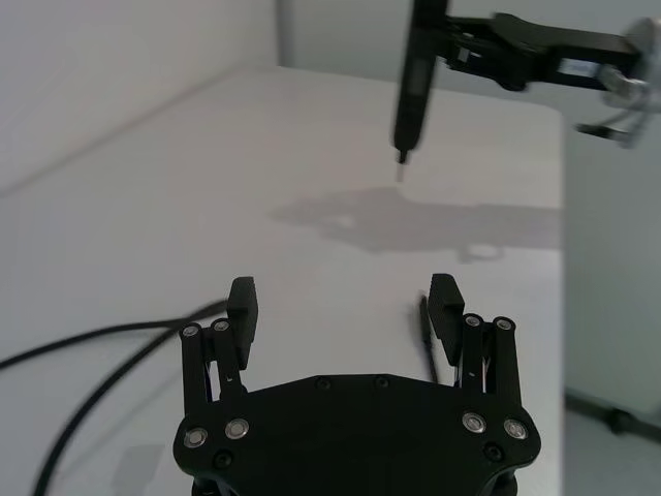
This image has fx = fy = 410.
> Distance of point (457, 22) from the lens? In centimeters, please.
That's 27.4 centimeters.
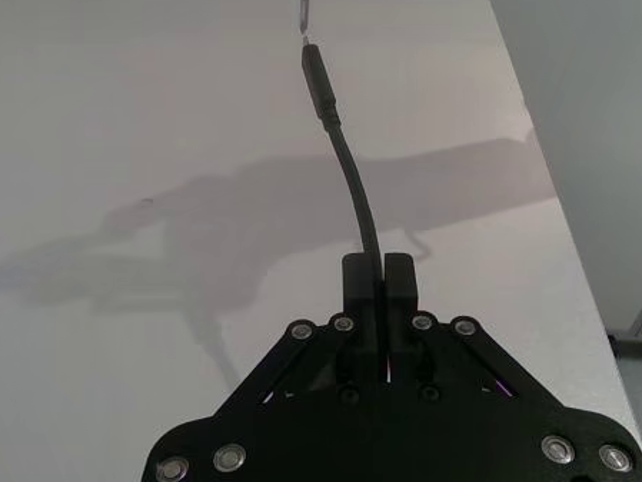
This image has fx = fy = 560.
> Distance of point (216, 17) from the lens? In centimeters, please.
That's 49.6 centimeters.
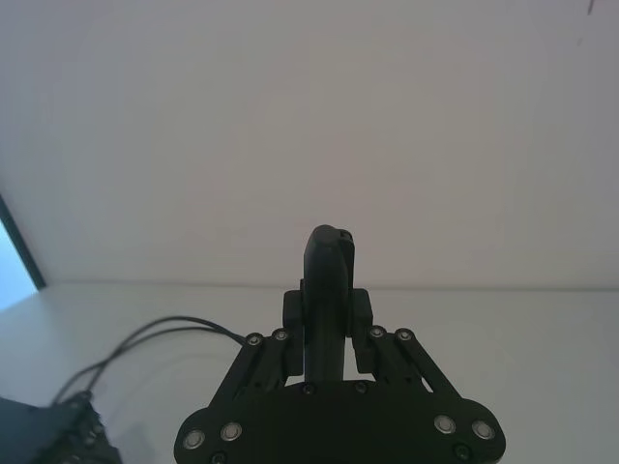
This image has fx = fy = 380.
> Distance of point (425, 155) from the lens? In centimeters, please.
That's 52.0 centimeters.
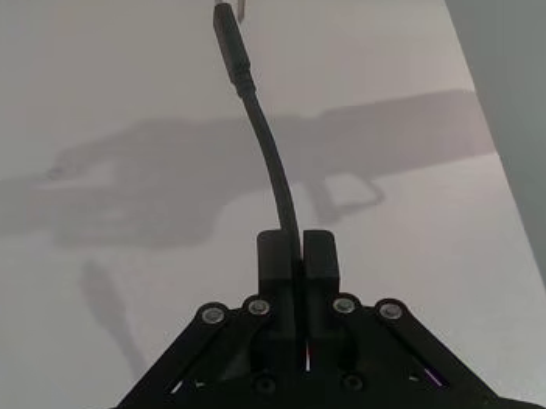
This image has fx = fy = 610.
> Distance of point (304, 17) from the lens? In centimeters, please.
That's 43.6 centimeters.
